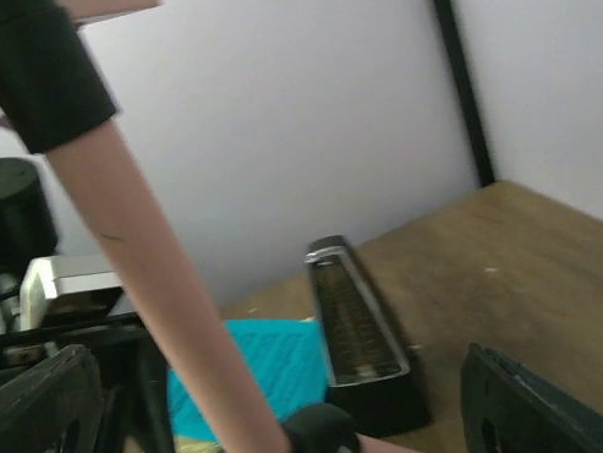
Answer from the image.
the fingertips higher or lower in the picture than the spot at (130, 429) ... Higher
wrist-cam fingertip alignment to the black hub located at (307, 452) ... 0.009 m to the right, 0.071 m down
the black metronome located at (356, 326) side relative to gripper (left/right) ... Right
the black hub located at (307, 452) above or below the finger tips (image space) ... Below
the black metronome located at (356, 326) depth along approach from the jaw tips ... 0.299 m
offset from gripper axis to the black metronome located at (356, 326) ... 0.075 m to the right, 0.235 m down
